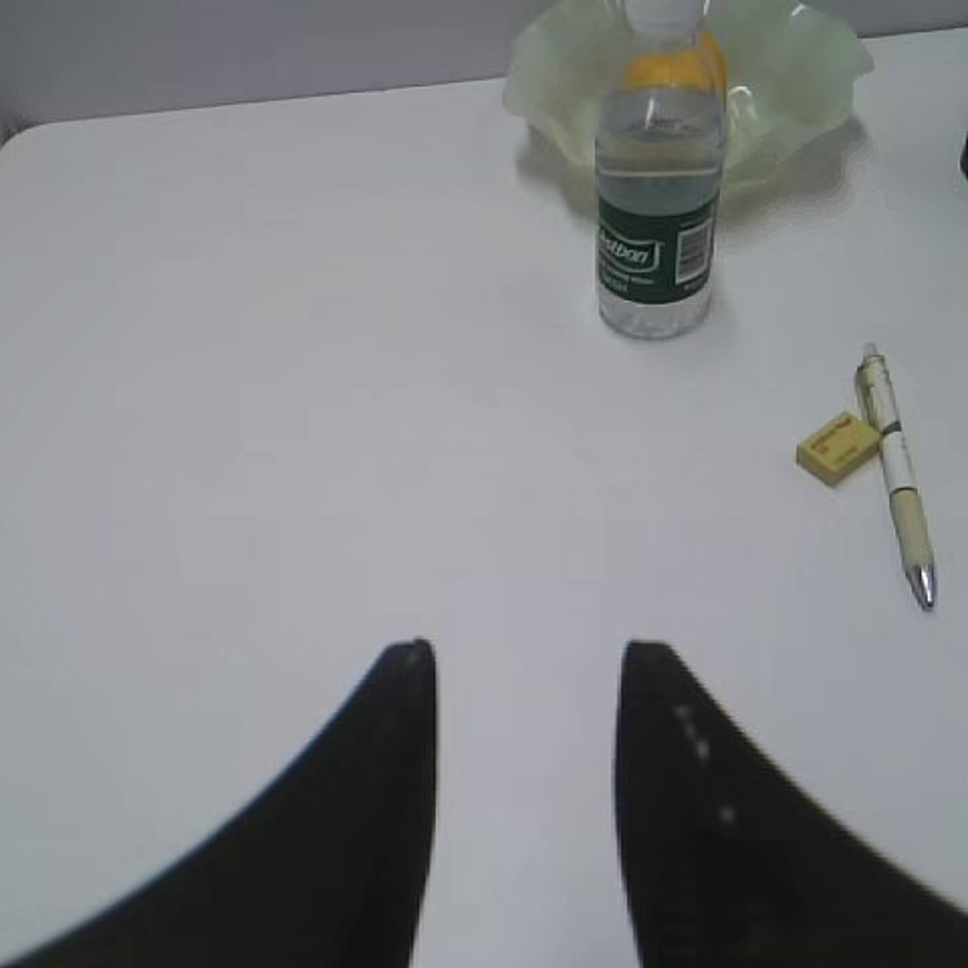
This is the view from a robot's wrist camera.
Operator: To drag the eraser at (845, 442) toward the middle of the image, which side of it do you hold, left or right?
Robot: Left.
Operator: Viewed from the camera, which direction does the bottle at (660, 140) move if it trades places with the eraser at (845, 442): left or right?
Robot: Right.
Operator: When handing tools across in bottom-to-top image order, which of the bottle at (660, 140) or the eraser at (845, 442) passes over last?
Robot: The bottle.
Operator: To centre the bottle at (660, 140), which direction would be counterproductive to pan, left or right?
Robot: Left.
